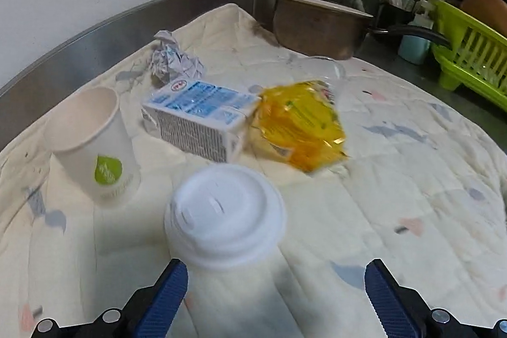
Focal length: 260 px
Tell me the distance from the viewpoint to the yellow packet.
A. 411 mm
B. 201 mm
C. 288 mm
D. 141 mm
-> B.
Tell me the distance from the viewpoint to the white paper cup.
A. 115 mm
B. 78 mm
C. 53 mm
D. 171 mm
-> D.
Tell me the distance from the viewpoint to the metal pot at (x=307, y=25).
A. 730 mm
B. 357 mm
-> B.
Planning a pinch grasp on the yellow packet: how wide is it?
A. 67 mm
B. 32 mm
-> A.
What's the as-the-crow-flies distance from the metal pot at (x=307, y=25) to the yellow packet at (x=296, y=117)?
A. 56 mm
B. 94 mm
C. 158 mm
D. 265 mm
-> D.
